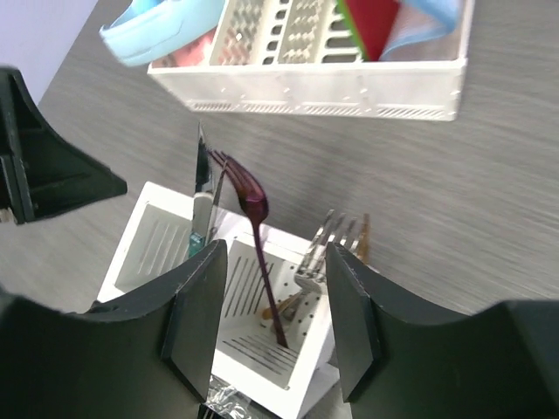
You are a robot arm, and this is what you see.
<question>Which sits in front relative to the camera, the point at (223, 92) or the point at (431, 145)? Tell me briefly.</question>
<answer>The point at (431, 145) is nearer.</answer>
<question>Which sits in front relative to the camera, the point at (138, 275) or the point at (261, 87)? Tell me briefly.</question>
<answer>The point at (138, 275) is nearer.</answer>
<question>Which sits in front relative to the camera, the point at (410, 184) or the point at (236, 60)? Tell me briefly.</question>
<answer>The point at (410, 184) is nearer.</answer>
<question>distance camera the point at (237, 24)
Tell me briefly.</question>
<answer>I'd say 393 mm.</answer>
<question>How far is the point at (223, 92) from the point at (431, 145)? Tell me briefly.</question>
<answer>232 mm</answer>
